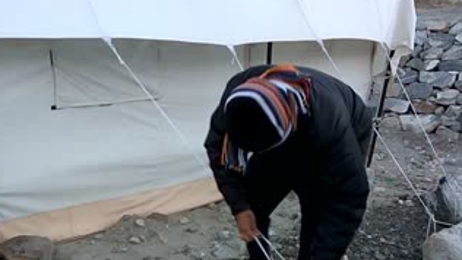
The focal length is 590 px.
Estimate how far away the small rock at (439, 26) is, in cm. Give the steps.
Endpoints: (426, 26), (449, 26)
Real span: about 36.3 cm
Span in the image = 449 - 426 = 23 px
Distance = focal length * real span / span in the image = 590 * 36.3 / 23 = 931.2 cm
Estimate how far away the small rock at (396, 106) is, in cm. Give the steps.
Endpoints: (385, 104), (409, 108)
Real span: about 35.7 cm
Span in the image = sqrt((409 - 385)^2 + (108 - 104)^2) = 24 px
Distance = focal length * real span / span in the image = 590 * 35.7 / 24 = 877.6 cm
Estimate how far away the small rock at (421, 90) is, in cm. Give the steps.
Endpoints: (405, 87), (433, 88)
Real span: about 39.7 cm
Span in the image = sqrt((433 - 405)^2 + (88 - 87)^2) = 28 px
Distance = focal length * real span / span in the image = 590 * 39.7 / 28 = 836.5 cm
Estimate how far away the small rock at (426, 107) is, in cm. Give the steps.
Endpoints: (414, 106), (436, 106)
Real span: about 32.7 cm
Span in the image = 436 - 414 = 22 px
Distance = focal length * real span / span in the image = 590 * 32.7 / 22 = 877.0 cm
